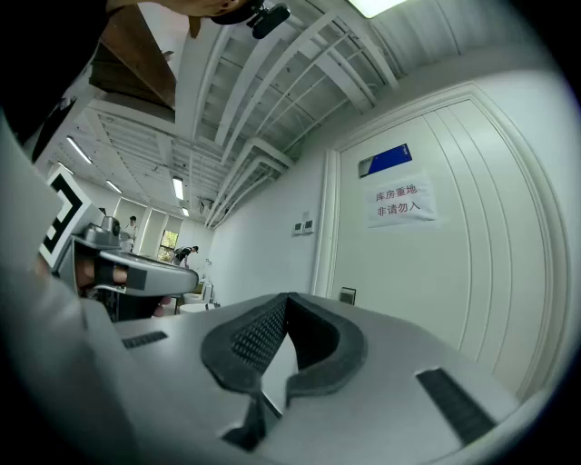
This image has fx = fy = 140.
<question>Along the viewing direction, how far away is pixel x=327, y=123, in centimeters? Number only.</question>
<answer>111.7</answer>
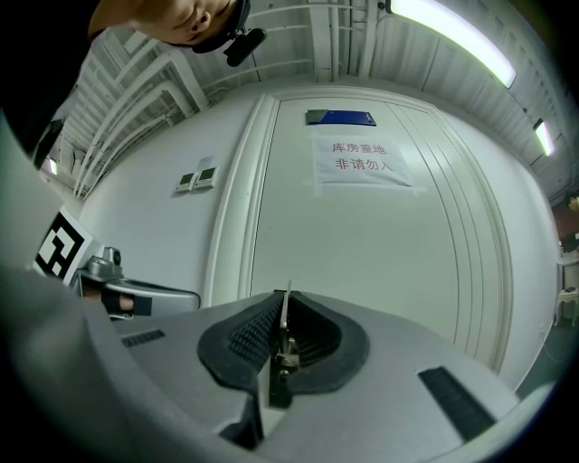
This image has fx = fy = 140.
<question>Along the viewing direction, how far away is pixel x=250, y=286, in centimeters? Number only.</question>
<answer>30.1</answer>
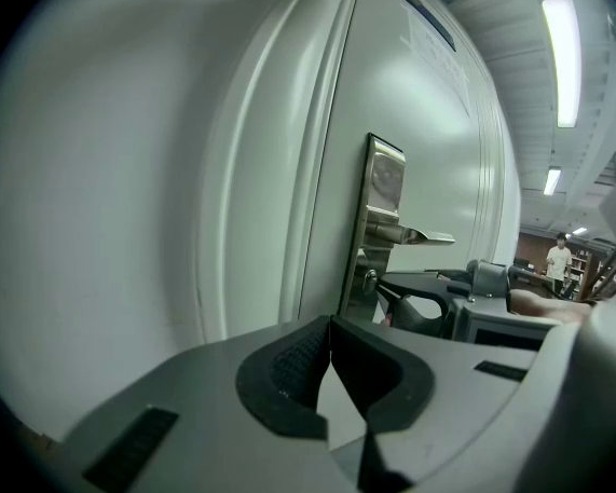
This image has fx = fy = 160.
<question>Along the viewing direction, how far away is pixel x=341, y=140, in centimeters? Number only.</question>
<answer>16.9</answer>
